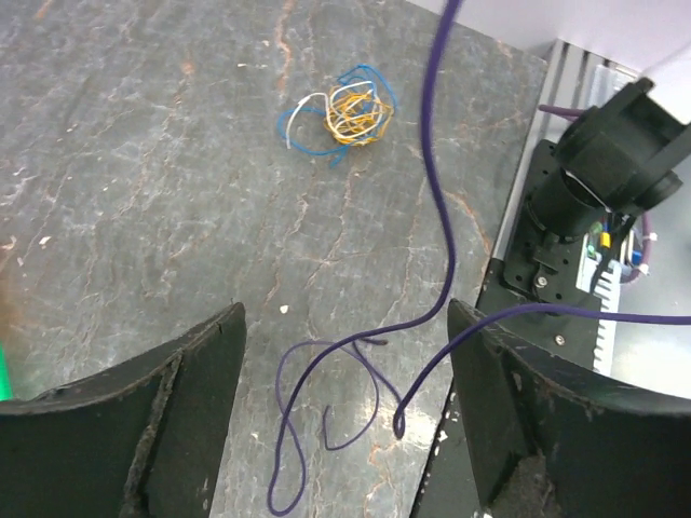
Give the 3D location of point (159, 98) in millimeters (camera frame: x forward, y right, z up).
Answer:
(424, -195, 163)

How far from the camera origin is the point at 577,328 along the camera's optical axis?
380 mm

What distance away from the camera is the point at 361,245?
38.7 cm

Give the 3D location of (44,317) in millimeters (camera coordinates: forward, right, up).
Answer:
(315, -231, -43)

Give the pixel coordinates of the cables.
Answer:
(343,111)

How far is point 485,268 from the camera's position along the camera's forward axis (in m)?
0.40

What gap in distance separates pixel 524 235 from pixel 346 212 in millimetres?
175

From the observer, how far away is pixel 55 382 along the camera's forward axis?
29.7 cm

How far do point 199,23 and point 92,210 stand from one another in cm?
26.5

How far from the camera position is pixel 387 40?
0.52 meters

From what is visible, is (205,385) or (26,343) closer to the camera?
(205,385)

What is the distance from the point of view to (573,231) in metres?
0.40

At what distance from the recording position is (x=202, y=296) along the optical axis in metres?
0.34

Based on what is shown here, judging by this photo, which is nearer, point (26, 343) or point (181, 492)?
point (181, 492)

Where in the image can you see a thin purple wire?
[442, 216]

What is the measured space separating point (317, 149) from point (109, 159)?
0.19m

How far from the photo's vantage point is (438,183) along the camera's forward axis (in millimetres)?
431
